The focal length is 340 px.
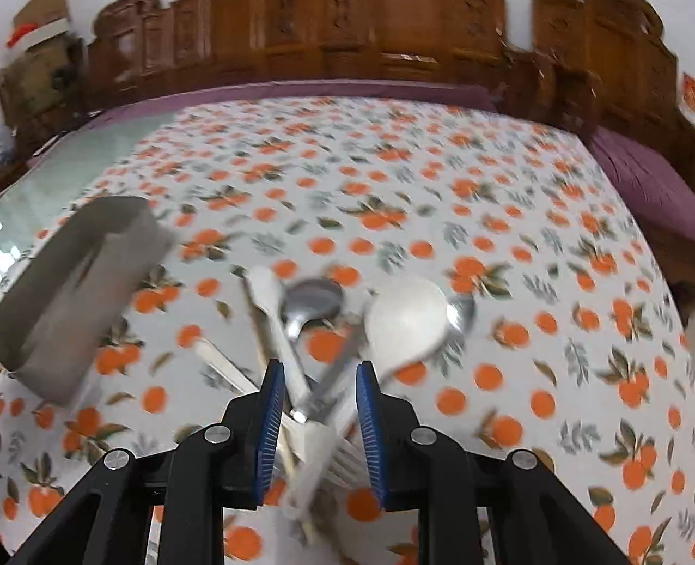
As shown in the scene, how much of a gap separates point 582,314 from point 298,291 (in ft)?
0.80

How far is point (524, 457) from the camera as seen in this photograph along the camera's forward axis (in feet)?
0.22

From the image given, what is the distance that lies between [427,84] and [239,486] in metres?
1.25

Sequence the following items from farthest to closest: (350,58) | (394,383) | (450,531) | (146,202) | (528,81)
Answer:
1. (350,58)
2. (528,81)
3. (146,202)
4. (394,383)
5. (450,531)

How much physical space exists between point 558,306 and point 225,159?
43.8cm

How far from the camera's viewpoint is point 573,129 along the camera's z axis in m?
0.60

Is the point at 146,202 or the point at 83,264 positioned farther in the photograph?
the point at 83,264

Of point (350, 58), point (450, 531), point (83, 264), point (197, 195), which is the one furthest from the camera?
point (350, 58)

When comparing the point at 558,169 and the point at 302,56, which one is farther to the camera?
the point at 302,56

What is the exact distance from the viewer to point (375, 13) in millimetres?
922

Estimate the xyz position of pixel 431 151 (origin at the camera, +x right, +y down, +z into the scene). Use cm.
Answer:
(11.4, -17.5, 41.8)

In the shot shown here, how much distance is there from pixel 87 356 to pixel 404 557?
0.895 ft

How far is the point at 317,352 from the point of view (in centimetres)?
22.5

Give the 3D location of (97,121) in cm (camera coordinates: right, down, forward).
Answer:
(-121.7, -81.6, 117.6)

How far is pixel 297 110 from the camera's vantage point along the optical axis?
0.55 meters

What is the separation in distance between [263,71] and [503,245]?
4.120 feet

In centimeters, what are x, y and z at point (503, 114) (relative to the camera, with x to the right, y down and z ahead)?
(46.6, -48.9, 82.0)

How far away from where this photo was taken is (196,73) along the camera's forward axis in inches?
46.30

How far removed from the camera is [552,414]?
184 millimetres

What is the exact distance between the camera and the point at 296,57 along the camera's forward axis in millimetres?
1074

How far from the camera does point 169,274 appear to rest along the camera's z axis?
0.28 m

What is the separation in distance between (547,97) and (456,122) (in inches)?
10.08

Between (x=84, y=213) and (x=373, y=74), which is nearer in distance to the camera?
(x=84, y=213)
